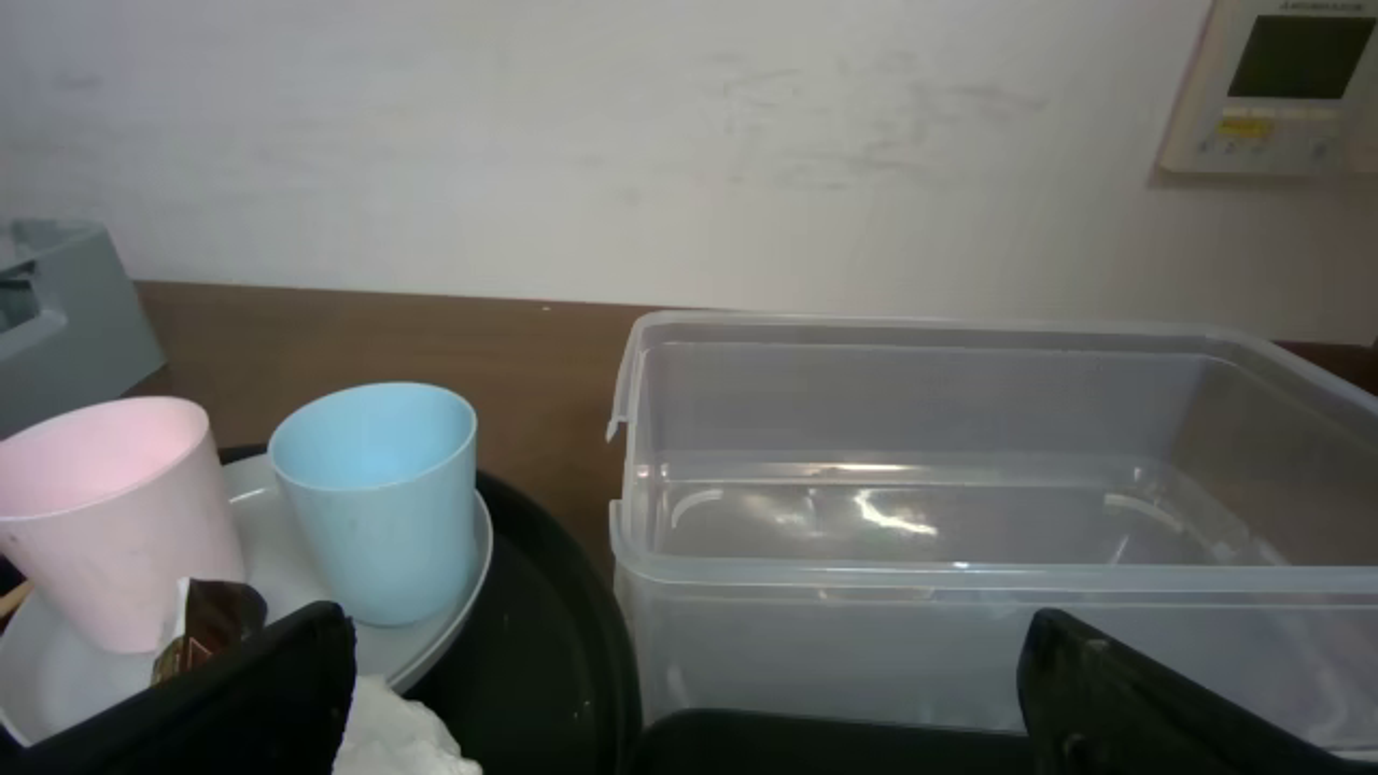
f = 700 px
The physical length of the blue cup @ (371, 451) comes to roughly 0.098 m.
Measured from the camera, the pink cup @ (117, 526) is 0.240 m away.
